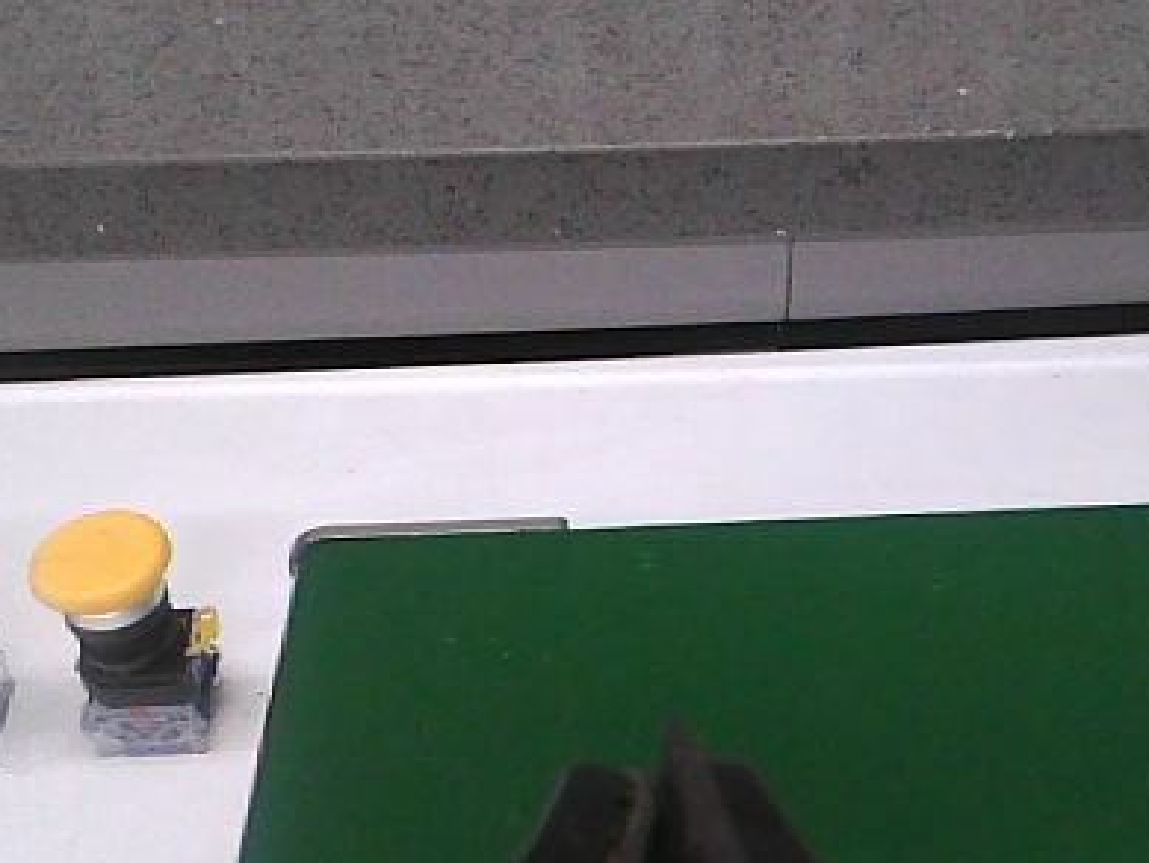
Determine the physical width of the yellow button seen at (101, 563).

3.6 cm

